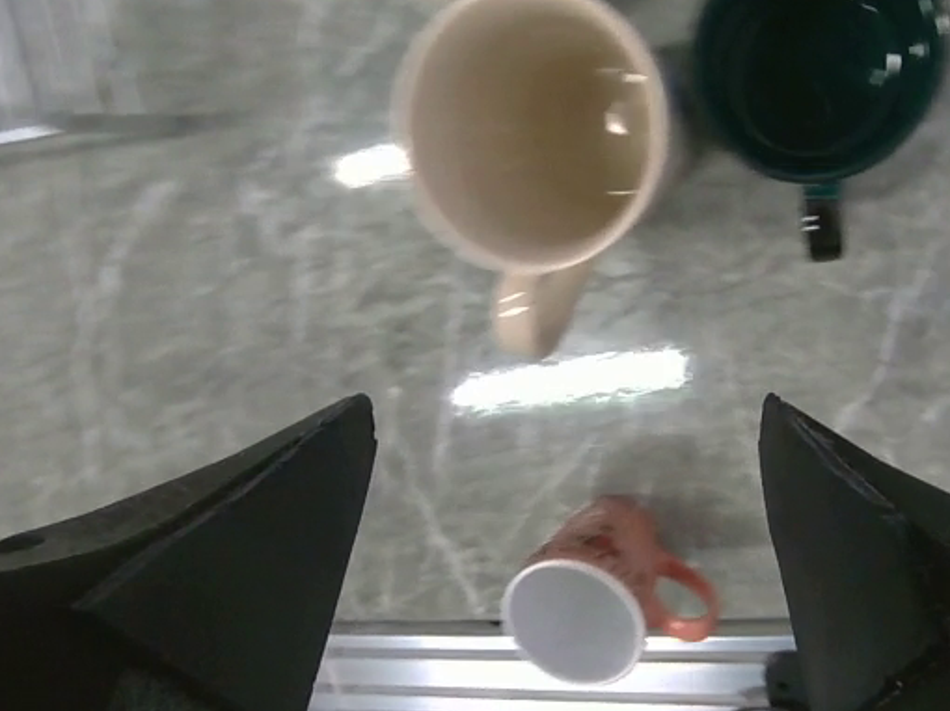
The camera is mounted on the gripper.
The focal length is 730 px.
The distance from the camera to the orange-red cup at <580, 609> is 34.3 centimeters.
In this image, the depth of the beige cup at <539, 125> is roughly 31.5 centimeters.
